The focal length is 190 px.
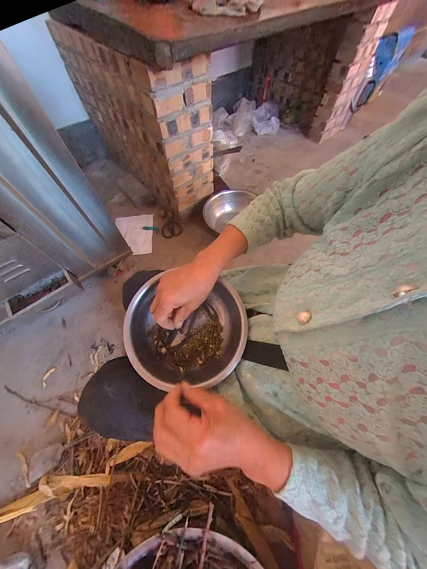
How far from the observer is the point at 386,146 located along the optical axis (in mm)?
183

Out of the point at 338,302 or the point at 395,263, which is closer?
the point at 395,263

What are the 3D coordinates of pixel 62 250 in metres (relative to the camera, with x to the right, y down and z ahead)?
(-0.495, -0.111, 0.619)

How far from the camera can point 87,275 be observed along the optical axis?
738 mm

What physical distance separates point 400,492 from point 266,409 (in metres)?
0.144

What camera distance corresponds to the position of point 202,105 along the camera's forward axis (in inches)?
26.97

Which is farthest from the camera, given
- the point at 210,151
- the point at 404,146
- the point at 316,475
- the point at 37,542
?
the point at 210,151

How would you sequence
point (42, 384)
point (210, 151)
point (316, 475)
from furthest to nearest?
point (210, 151) > point (42, 384) > point (316, 475)

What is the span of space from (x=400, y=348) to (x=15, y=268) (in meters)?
0.845

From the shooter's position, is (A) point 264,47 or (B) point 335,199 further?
(A) point 264,47

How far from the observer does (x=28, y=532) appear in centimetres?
48.8

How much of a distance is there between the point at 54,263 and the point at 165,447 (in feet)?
2.228

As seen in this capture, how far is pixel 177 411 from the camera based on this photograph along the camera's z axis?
21.5 centimetres

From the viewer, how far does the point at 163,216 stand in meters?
1.027

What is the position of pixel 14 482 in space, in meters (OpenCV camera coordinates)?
(-0.557, 0.553, 0.526)

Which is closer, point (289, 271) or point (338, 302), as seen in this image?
point (338, 302)

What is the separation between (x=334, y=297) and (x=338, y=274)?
0.026 meters

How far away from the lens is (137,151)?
944mm

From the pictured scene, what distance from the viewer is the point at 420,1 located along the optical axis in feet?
4.169

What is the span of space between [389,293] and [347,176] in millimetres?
160

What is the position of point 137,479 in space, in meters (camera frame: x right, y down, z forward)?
(-0.205, 0.529, 0.510)

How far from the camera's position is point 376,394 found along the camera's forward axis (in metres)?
0.156

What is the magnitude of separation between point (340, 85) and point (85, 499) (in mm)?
2097
